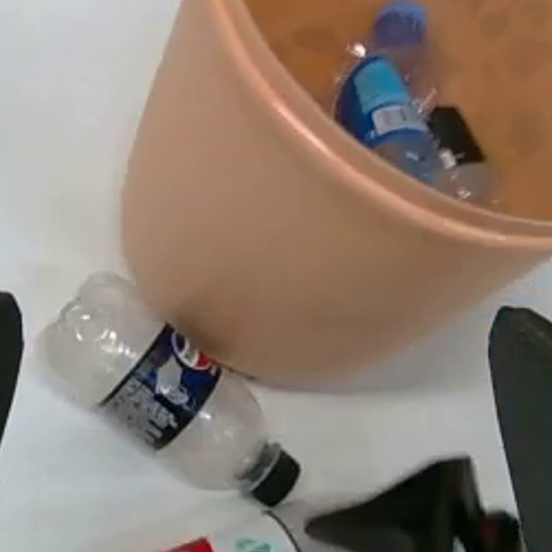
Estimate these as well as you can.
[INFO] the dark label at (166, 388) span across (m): 0.054
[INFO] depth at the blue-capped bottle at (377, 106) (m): 0.415
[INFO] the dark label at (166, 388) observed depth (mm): 436
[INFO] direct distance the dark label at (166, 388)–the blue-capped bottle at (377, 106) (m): 0.175
